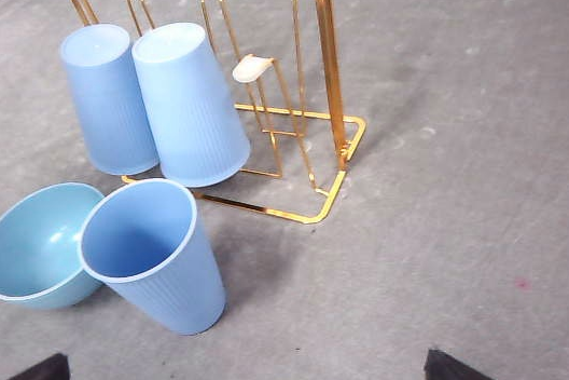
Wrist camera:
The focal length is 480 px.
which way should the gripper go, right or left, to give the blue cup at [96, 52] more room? Right
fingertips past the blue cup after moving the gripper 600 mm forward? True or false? True
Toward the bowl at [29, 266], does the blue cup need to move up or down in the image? Down
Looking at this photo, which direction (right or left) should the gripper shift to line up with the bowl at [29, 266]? Left
